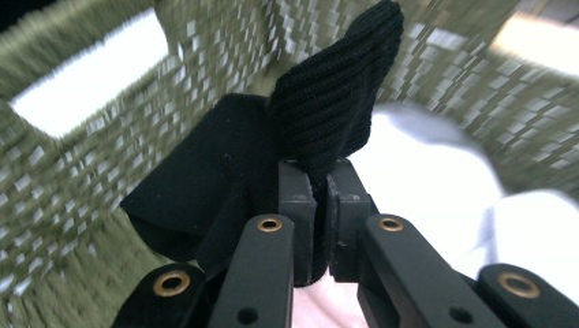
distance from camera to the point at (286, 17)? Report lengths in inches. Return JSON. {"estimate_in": 8.6}
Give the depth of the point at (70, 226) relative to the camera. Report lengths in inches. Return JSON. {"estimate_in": 6.8}
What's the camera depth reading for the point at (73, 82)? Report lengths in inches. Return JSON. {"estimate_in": 5.4}
